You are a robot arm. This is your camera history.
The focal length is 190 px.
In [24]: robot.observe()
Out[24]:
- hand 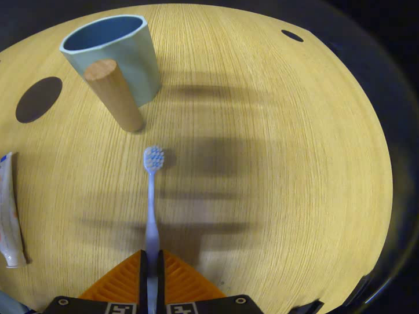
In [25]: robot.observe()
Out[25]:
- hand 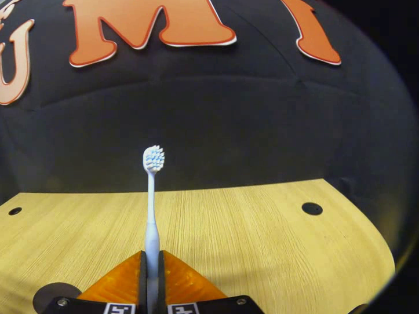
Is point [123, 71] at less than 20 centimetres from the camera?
no

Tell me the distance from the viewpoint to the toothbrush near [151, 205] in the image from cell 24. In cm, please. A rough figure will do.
15 centimetres

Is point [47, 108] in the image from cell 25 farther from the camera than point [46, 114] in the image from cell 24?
yes

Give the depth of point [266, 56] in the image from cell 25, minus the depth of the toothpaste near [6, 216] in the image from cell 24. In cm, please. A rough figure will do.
21 centimetres

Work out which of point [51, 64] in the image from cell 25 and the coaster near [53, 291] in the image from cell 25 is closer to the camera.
the coaster near [53, 291] in the image from cell 25

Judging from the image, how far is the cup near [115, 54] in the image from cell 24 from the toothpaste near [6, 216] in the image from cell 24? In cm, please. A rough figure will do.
23 centimetres

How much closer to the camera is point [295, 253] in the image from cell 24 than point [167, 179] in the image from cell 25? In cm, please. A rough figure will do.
27 centimetres

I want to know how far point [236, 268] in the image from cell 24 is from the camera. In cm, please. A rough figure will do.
15 centimetres

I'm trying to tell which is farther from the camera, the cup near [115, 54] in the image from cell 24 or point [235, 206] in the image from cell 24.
point [235, 206] in the image from cell 24

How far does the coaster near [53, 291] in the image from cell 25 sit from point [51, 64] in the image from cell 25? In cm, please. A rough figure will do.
53 centimetres

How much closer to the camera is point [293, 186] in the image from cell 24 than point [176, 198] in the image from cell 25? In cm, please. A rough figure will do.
25 centimetres

